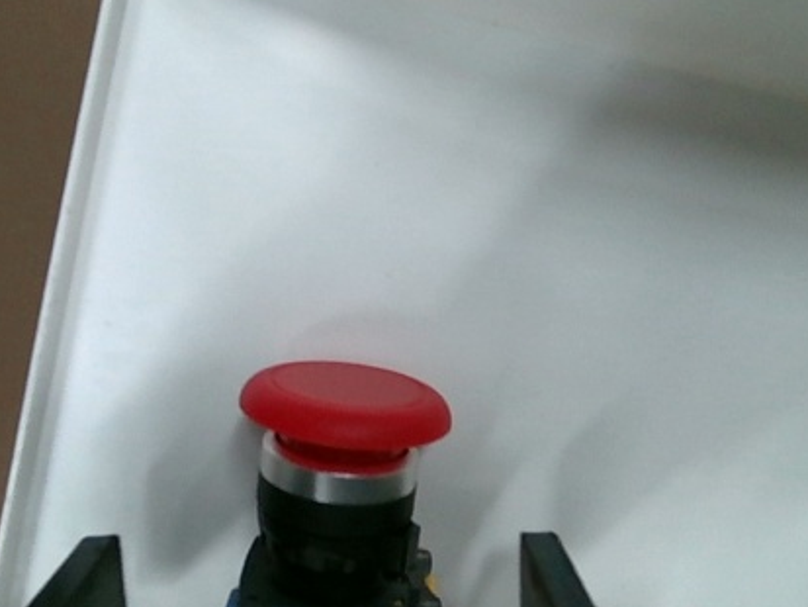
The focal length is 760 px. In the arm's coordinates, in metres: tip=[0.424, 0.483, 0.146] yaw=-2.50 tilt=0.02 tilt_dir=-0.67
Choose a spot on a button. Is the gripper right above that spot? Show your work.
Button: at (341, 480)
Spot straight below the gripper: (320, 554)
Error right in the picture ≈ 0.007 m
Error up in the picture ≈ 0.027 m
Picture right, in the arm's axes = (cos(yaw), sin(yaw)) = (cos(-2.50), sin(-2.50)) = (-0.801, -0.598)
Picture up, in the arm's axes = (-sin(yaw), cos(yaw)) = (0.598, -0.801)
Move = error right × picture right + error up × picture up = 0.007 × (-0.801, -0.598) + 0.027 × (0.598, -0.801) = (0.011, -0.026) m
New position = tip + move = (0.424, 0.483) + (0.011, -0.026) = (0.435, 0.457) m
Distance to move = √(0.011² + (-0.026)²) = 0.028 m
Lined up (within 0.02 m)? 0.028 ≥ 0.02, so no
